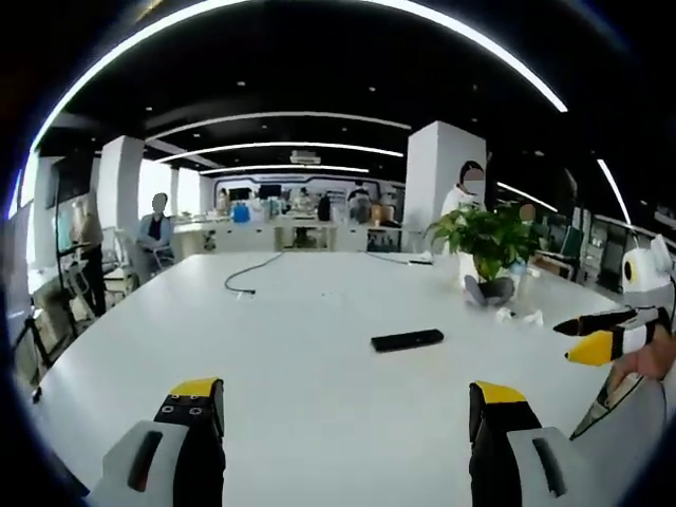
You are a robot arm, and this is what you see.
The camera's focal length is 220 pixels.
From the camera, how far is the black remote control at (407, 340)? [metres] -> 0.400
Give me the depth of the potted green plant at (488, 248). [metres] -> 0.599
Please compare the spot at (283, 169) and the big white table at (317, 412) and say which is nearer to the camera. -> big white table at (317, 412)
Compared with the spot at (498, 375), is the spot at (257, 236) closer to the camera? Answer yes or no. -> No
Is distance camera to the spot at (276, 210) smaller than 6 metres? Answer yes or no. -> Yes
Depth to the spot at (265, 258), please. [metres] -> 0.962
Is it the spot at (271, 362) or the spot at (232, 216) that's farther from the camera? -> spot at (232, 216)
